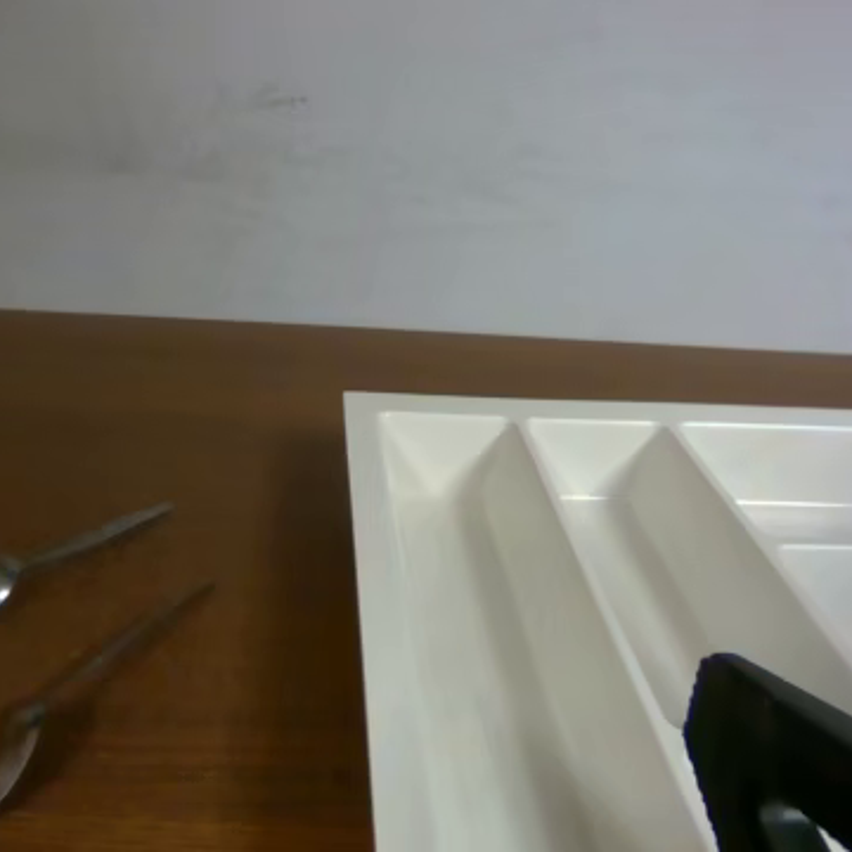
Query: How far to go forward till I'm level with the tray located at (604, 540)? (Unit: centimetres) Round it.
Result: 27 cm along the approach axis.
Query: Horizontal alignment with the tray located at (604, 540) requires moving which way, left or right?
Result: I'm going with right.
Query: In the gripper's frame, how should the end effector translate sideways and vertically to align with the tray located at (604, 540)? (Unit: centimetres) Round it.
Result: You'd move 14 cm right and 16 cm down.
